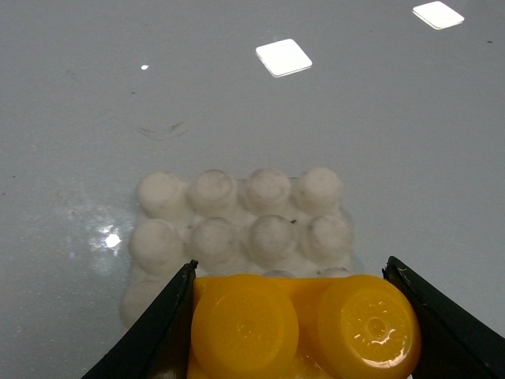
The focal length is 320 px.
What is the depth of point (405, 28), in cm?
32.6
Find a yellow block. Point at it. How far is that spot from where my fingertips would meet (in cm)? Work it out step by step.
Where the fingertips would meet: at (279, 260), depth ≈ 10.2 cm
Yellow block: at (265, 328), depth ≈ 7.5 cm
Ahead = object depth − fingertip depth = 7.5 − 10.2 = -2.7 cm
Right of the fingertips ≈ -0.6 cm
Down from the fingertips ≈ 1.0 cm
Total distance = √(ahead² + right² + down²) = √((-2.7)² + (-0.6)² + 1.0²) = 2.9 cm
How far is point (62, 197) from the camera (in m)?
0.215
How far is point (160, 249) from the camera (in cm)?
16.3
